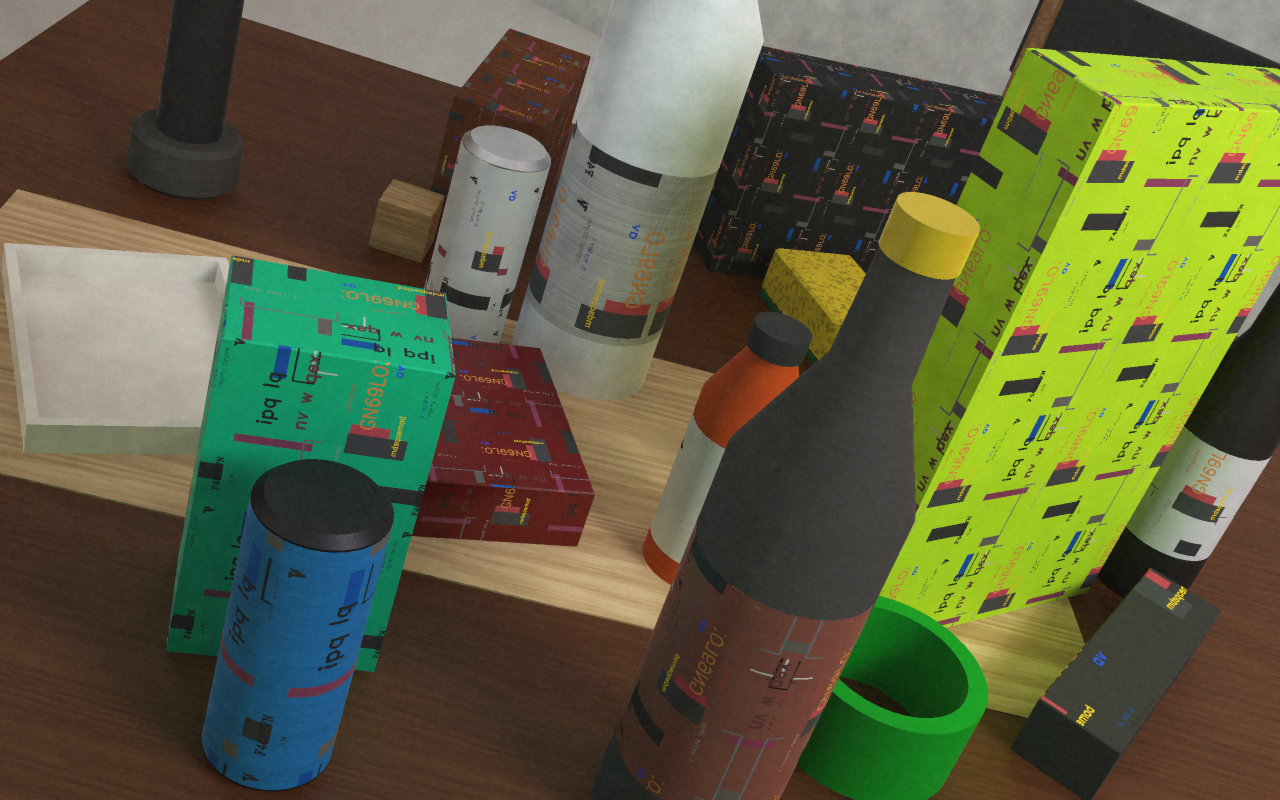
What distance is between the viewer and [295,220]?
1.02 metres

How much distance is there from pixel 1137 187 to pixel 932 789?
294mm

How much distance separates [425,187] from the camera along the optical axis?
111.8cm

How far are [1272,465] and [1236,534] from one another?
13.5 centimetres

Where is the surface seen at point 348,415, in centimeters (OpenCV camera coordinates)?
(-11.6, 0.6, 60.8)

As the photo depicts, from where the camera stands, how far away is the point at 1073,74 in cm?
66.0

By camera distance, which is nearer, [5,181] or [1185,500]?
[1185,500]

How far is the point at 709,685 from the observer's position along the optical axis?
586 millimetres

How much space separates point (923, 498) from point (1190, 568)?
257mm

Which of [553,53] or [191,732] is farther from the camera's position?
[553,53]

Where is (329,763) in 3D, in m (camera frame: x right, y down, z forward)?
(-0.129, 0.152, 0.636)

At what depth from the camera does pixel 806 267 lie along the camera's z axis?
1098 millimetres

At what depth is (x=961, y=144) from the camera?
113.0 centimetres

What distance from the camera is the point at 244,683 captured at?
583 mm

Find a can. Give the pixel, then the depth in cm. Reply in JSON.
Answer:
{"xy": [487, 228], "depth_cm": 88.4}

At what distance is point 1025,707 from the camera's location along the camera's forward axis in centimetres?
80.7

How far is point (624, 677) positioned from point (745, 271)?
0.48 metres

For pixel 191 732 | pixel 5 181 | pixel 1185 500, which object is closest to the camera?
pixel 191 732
